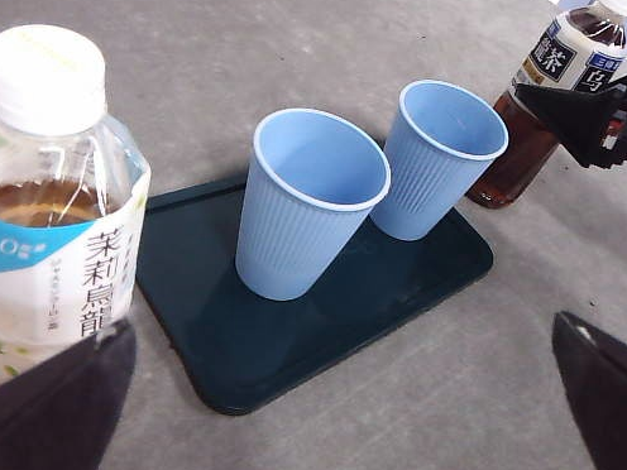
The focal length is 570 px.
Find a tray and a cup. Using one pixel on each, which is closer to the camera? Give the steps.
Tray: at (248, 348), depth: about 35.2 cm
Cup: at (425, 161), depth: about 39.6 cm
Comparison: 35.2 < 39.6
Answer: tray
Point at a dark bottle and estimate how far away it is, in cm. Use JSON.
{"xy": [579, 53], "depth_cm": 41.1}
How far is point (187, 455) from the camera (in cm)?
30.3
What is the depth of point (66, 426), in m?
0.097
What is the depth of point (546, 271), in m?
0.501
